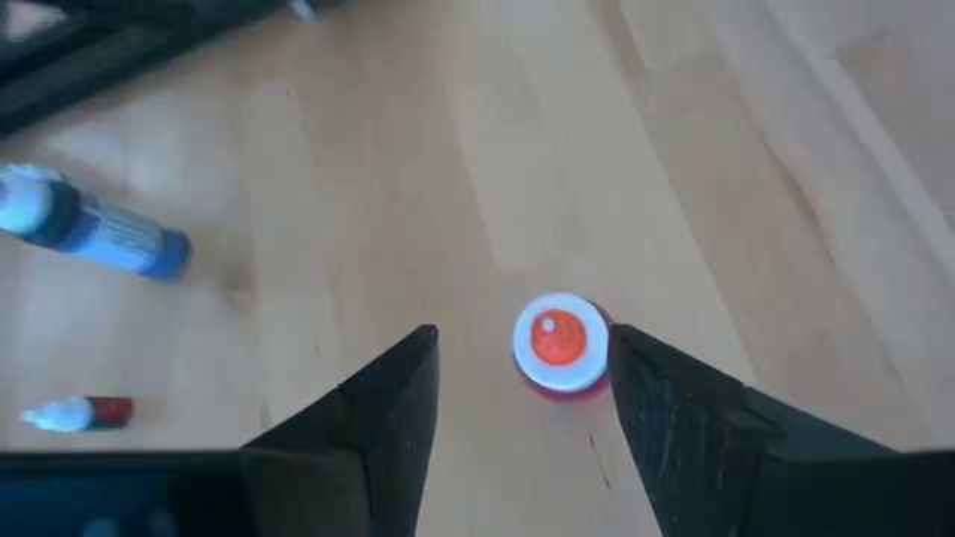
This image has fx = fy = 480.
In this image, is the blue bottle less than 19 inches from the tips of the fingers? Return a boolean.
true
